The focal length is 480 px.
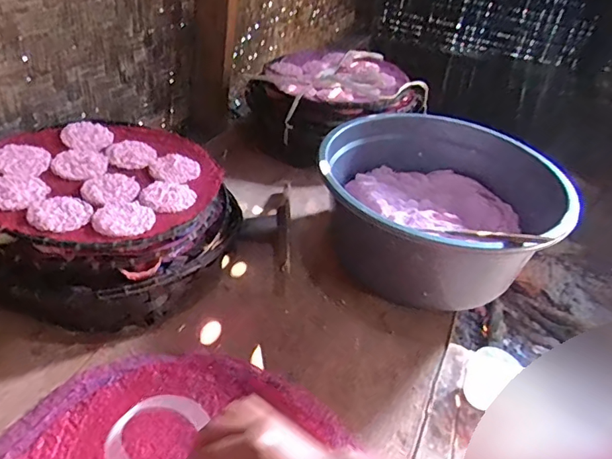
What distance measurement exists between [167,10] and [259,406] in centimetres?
96.0

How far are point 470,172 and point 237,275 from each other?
20.37 inches

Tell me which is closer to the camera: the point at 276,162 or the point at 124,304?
the point at 124,304

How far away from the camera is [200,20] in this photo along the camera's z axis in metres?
1.194

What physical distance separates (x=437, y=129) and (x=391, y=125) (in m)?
0.091

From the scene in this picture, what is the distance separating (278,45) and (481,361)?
4.045 ft

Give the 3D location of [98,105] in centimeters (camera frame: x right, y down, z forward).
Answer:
(-44.6, -26.7, 101.8)

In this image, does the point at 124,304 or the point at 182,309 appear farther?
the point at 182,309

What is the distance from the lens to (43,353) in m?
0.628

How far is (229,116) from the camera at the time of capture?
1.382 meters

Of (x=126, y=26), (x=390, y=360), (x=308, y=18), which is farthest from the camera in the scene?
(x=308, y=18)

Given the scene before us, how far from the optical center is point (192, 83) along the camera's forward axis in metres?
1.287

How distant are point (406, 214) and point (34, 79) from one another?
720 mm

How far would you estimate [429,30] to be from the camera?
7.369 ft

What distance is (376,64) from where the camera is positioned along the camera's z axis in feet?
4.073

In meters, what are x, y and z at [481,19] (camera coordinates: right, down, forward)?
(0.756, -0.907, 2.099)

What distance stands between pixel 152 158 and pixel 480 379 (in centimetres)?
120.6

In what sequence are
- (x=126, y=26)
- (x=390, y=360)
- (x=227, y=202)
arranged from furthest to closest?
(x=126, y=26) → (x=227, y=202) → (x=390, y=360)

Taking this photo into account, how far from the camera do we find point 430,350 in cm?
71.6

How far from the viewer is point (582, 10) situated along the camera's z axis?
189.0 cm

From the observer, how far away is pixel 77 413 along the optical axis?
551mm

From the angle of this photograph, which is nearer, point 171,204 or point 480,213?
point 171,204

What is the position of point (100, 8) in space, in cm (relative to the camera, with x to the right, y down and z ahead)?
(-40.3, -43.1, 92.6)
